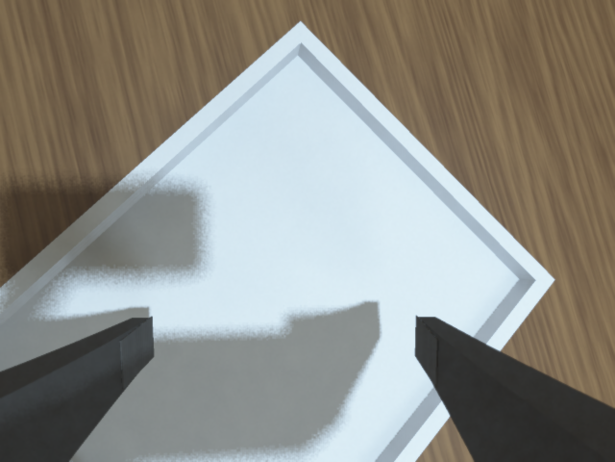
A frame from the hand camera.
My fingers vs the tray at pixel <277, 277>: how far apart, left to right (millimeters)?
Left by 6 mm
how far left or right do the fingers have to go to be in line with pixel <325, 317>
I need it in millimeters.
Right by 18 mm
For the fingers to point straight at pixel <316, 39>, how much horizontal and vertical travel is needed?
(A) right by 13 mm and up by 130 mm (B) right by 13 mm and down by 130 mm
A
